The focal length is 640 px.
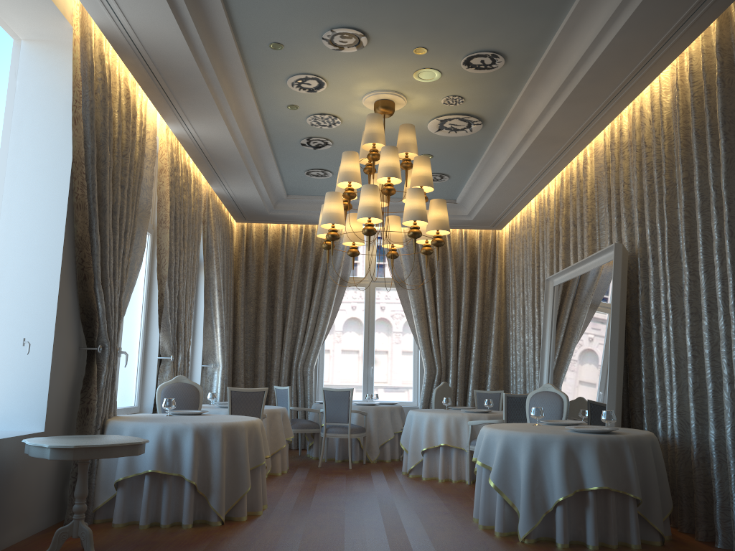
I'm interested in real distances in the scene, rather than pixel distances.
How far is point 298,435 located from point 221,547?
6598 millimetres

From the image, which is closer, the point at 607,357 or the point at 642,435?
the point at 642,435

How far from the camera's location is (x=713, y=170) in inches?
203

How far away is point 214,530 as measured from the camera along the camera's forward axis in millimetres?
5111

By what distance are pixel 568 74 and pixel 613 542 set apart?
411cm

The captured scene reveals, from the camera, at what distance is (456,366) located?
1140cm

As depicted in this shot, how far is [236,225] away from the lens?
1200cm

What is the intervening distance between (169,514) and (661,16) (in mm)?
5571

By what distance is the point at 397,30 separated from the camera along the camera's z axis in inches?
225

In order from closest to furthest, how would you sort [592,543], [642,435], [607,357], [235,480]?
[592,543] < [642,435] < [235,480] < [607,357]

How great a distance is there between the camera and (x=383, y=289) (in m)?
18.6

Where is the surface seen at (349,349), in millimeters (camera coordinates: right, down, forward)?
(-527, 2138, 18321)

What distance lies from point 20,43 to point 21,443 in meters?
3.37

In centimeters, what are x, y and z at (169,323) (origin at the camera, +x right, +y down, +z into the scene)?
(-242, 59, 777)

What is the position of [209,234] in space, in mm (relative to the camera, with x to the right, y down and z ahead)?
(-2489, -638, 10011)

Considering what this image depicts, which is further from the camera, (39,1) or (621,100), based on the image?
(621,100)

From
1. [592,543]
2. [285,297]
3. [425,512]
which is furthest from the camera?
[285,297]

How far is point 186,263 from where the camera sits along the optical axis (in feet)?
27.2

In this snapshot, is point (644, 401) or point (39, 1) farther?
point (644, 401)

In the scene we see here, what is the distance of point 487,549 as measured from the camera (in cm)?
470

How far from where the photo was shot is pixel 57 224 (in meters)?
5.25

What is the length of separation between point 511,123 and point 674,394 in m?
3.60

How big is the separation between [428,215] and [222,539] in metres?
3.71
